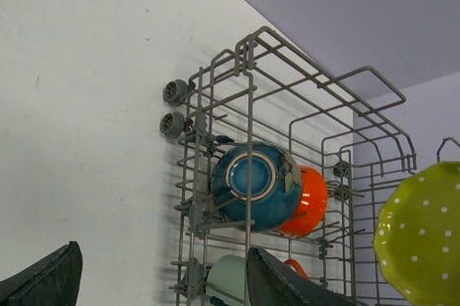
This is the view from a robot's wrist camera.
> If this photo were placed immediately to the left of another photo, would the orange-red bowl at (311,210) be closer to the join than to this photo's outer edge?
Yes
> Is the orange-red bowl at (311,210) closest to the right or left edge of the photo?
Right
> If the frame stays fixed, which way must the picture move to put the yellow-green plate at (441,212) in the centre, left or right?
Left
